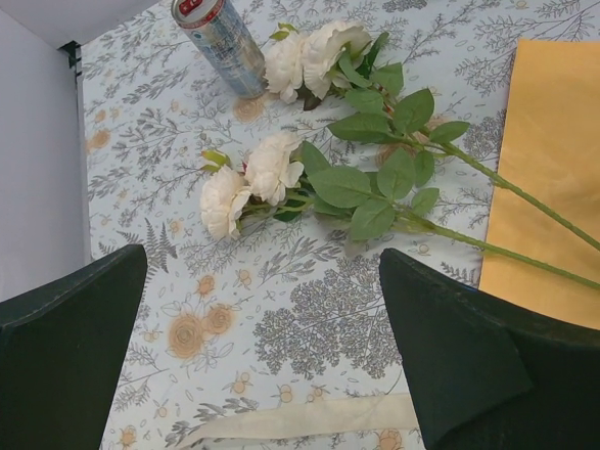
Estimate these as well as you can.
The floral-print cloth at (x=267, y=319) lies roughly 25.7cm from the fingertips.
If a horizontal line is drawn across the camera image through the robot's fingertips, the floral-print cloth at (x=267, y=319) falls below it.
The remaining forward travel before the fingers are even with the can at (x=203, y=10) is 28.0cm.
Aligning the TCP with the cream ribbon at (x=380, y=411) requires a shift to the right.
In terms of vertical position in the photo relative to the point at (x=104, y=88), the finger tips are further down.
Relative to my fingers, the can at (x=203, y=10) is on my left.
